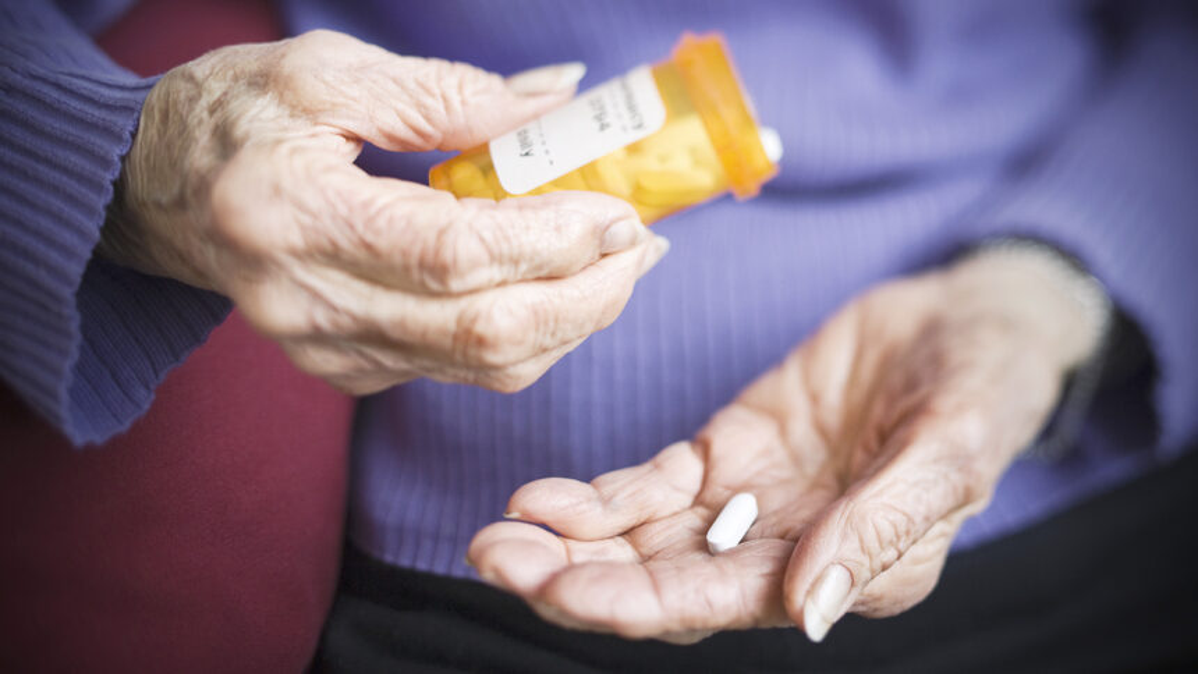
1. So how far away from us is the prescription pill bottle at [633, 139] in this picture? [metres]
0.199 m
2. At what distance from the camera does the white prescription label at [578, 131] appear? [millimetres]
197 mm
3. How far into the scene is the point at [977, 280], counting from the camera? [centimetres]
29.2 cm
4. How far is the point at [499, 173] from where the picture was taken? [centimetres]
19.7 cm
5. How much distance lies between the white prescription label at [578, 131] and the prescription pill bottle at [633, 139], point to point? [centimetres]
1.1 cm
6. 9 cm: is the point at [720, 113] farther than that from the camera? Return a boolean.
True
